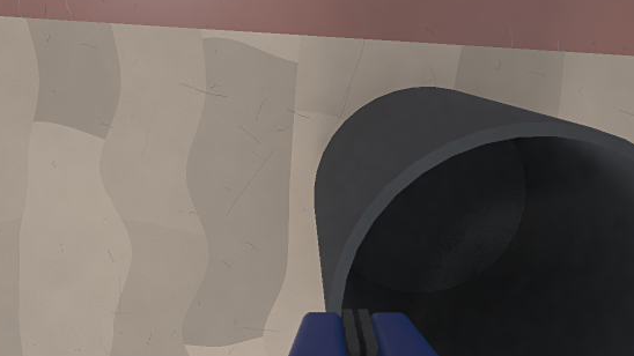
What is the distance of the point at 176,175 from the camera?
232 millimetres

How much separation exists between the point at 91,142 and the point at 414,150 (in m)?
0.15

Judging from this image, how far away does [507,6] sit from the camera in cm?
22.2

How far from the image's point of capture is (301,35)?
0.22 meters

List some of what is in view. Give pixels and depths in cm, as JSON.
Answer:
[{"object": "mug", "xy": [499, 237], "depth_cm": 23.8}]

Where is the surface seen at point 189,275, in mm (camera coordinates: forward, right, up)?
(242, -54, -42)

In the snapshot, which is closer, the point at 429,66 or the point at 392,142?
the point at 392,142

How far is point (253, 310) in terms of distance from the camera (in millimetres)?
246

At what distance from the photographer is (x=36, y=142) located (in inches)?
8.93

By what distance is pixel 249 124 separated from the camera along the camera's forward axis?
22.8 centimetres

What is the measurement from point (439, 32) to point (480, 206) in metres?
0.07

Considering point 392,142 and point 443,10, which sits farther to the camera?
point 443,10

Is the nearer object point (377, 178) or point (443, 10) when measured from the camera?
point (377, 178)

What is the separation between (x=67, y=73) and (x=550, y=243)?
19.4cm

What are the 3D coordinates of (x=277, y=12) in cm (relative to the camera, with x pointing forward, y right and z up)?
(21.9, -1.5, 6.4)

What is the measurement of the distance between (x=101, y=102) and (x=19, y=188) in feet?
0.17

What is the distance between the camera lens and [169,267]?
241 mm

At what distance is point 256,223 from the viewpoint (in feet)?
0.78
